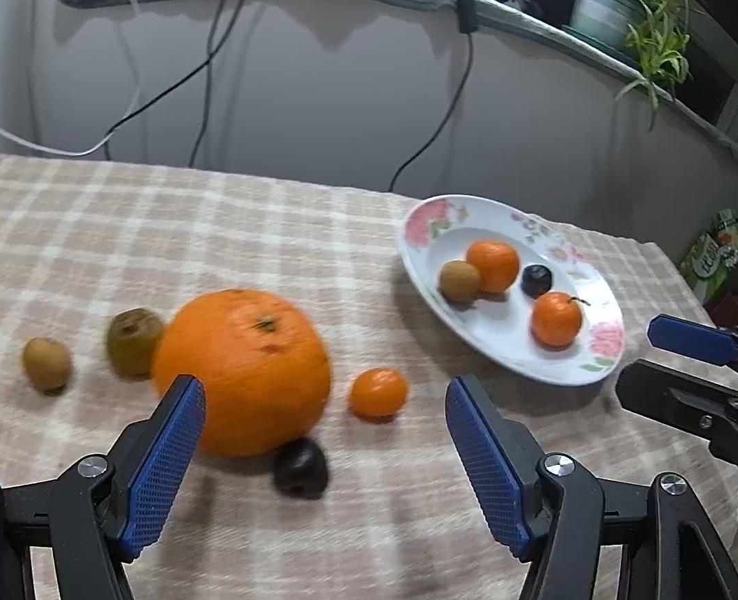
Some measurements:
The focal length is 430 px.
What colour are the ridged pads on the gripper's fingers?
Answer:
The ridged pads are blue.
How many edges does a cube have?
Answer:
A cube has twelve edges.
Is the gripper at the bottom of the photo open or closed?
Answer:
It is open.
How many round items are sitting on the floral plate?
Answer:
There are four round items on the plate.
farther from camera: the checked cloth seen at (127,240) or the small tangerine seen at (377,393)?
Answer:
The checked cloth
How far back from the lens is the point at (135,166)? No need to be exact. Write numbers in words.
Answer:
Two hundred ninety-seven millimetres
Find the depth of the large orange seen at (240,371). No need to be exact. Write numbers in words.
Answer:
One hundred forty-four millimetres
